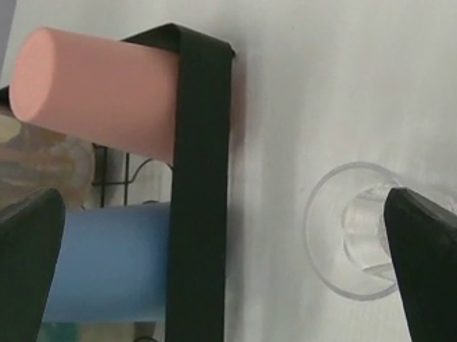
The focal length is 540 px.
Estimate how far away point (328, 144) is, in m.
0.356
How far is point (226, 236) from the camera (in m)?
0.376
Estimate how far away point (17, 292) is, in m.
0.117
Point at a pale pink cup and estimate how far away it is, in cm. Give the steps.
Location: (103, 92)
Edges: (12, 71), (174, 108)
Apparent size = sqrt((174 - 12)**2 + (108 - 71)**2) = 166 px
True size ~ 10.6 cm
Depth = focal length * true size / apparent size = 540 * 10.6 / 166 = 34.5 cm
